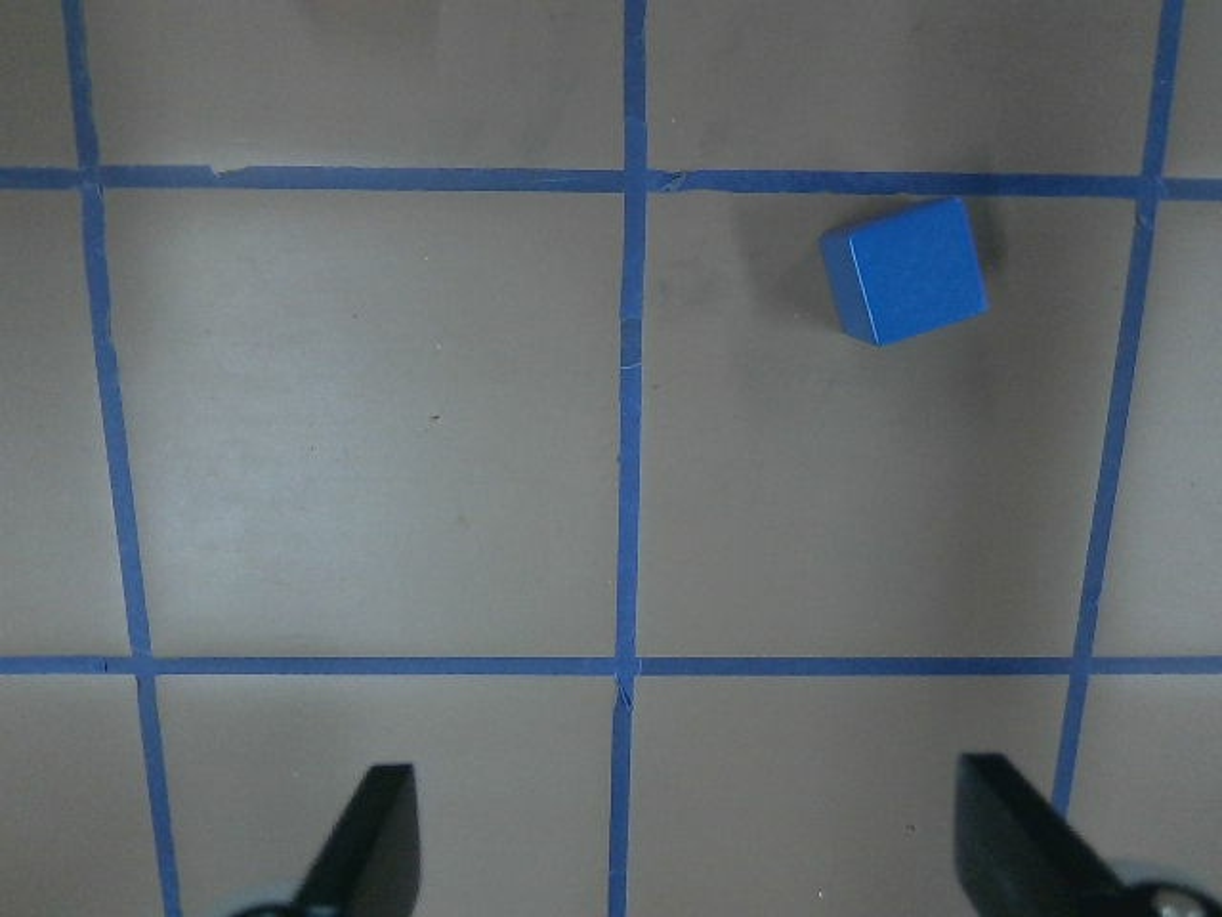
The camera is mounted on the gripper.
The blue block: how wide in meters? Return JSON. Answer: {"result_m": 0.062}
